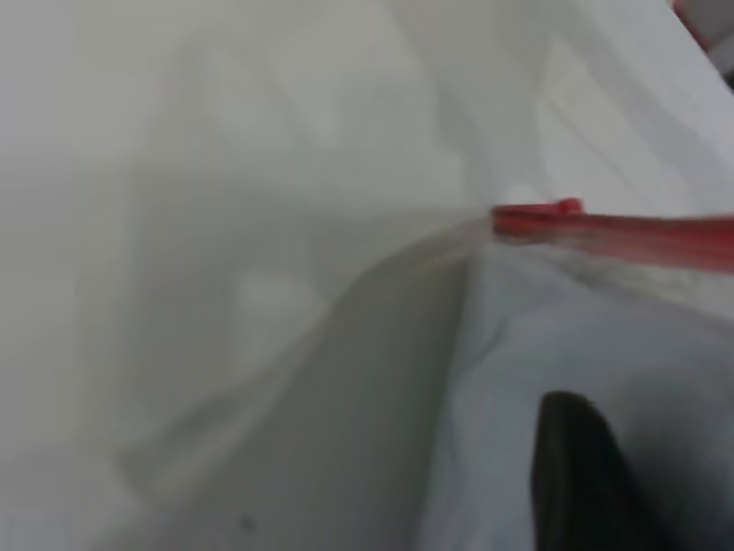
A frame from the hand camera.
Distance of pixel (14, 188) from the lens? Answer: Depth: 7.9 inches.
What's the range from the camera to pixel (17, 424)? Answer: I'd estimate 7.0 inches.
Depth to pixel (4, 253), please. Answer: Estimated at 7.5 inches.
